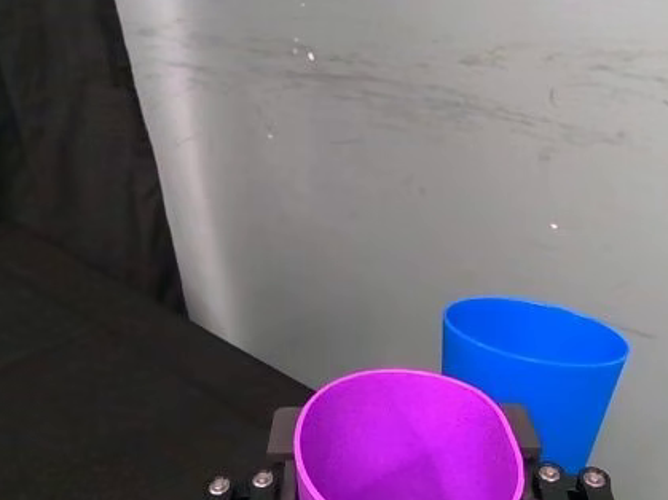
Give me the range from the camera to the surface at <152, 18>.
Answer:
Measured from the camera, the surface at <152, 18> is 92.9 cm away.
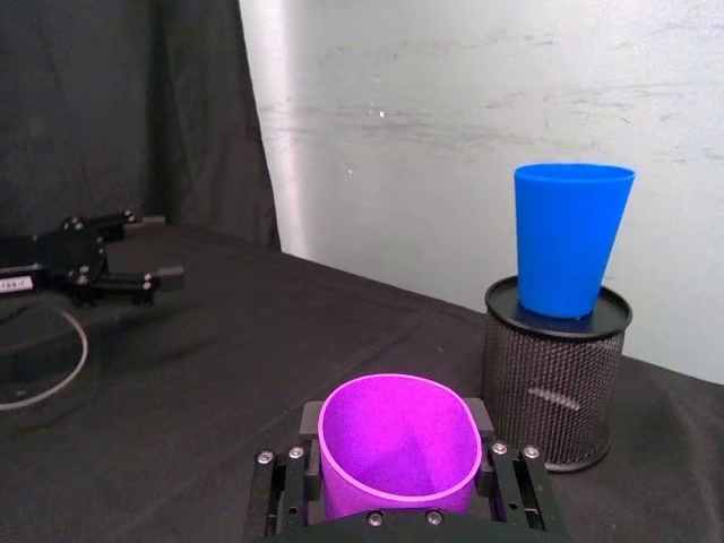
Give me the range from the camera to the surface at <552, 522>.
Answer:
Measured from the camera, the surface at <552, 522> is 11.6 cm away.
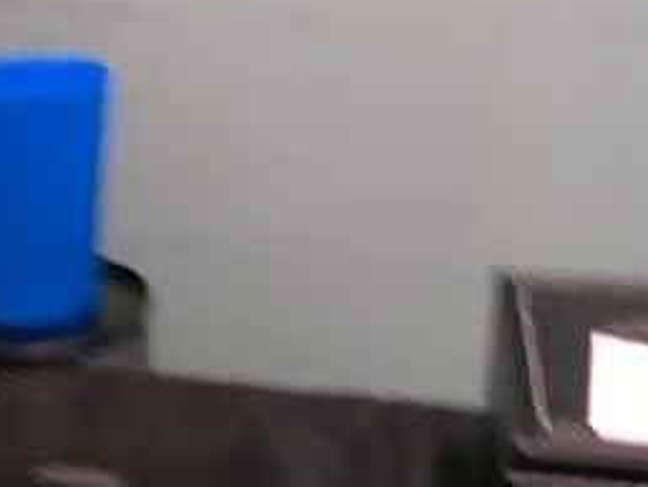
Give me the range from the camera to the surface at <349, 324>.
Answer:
Measured from the camera, the surface at <349, 324> is 81.1 cm away.
